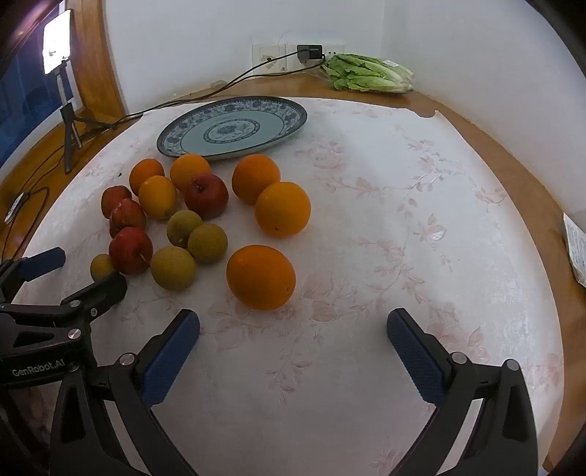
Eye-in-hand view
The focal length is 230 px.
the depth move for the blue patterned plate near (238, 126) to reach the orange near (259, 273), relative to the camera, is closer
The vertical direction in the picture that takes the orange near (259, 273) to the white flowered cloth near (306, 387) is down.
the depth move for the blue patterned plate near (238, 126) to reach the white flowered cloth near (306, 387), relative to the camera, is closer
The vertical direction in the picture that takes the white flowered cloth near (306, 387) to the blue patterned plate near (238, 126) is up.
